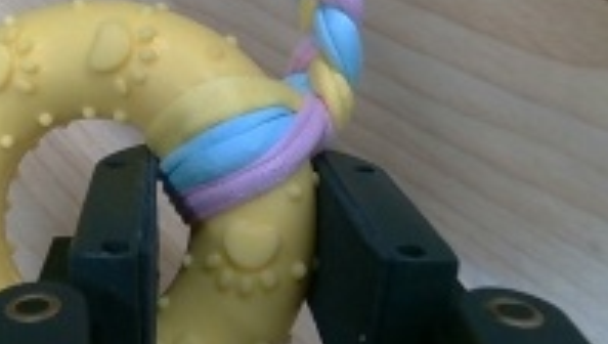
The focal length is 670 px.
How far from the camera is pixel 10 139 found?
0.311 feet

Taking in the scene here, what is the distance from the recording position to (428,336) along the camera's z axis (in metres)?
0.079

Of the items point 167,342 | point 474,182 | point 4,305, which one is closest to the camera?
point 4,305

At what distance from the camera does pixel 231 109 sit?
0.094 meters

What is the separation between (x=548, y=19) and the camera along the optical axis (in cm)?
17.1

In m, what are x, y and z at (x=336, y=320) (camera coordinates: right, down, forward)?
(0.004, 0.020, 0.091)

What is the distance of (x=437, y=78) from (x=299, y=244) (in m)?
0.081

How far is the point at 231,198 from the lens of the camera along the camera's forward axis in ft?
0.306

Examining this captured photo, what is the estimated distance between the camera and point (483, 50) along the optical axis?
16.7cm

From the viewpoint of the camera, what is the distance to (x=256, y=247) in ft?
0.305

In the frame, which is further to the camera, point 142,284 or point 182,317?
point 182,317

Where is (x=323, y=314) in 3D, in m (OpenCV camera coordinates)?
(0.002, 0.020, 0.095)

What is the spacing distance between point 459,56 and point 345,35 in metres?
0.074

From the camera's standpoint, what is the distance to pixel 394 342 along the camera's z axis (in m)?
0.079

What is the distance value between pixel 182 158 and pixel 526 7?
11.1 cm

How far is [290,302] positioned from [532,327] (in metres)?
0.034

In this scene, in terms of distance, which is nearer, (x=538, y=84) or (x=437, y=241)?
(x=437, y=241)

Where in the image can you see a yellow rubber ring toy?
(38, 195)
